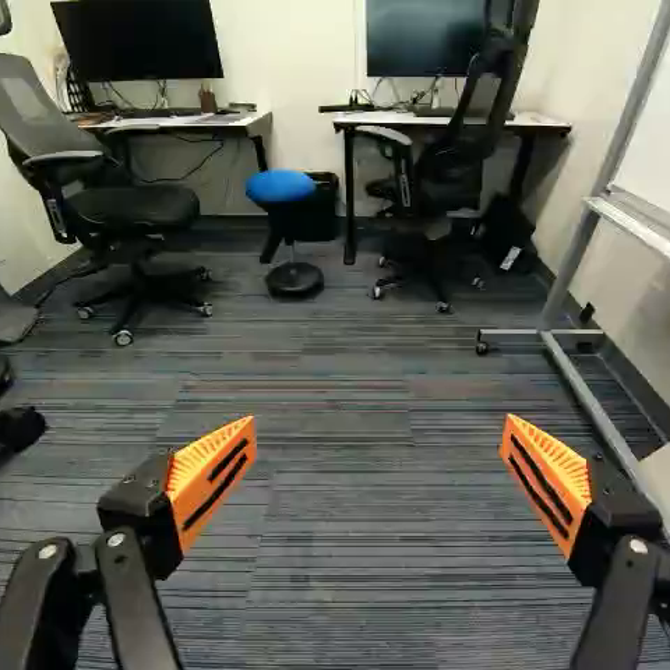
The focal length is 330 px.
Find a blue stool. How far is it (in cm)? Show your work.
Position in the image: (284, 194)
Opposite edges: (280, 171), (288, 296)
Size in pixels = √((288 − 280)² + (296 − 171)²) = 125 px
Physical size ≈ 59.4 cm
Depth = focal length × physical size / size in pixels = 330 × 59.4 / 125 = 156.8 cm
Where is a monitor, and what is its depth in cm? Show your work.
Position in the image: (120, 41)
Opposite edges: (63, 40), (215, 40)
Size in pixels = 215 − 63 = 152 px
Physical size ≈ 80.8 cm
Depth = focal length × physical size / size in pixels = 330 × 80.8 / 152 = 175.4 cm
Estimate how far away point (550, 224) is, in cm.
192.8
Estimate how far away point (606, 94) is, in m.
1.46
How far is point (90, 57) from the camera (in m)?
1.73
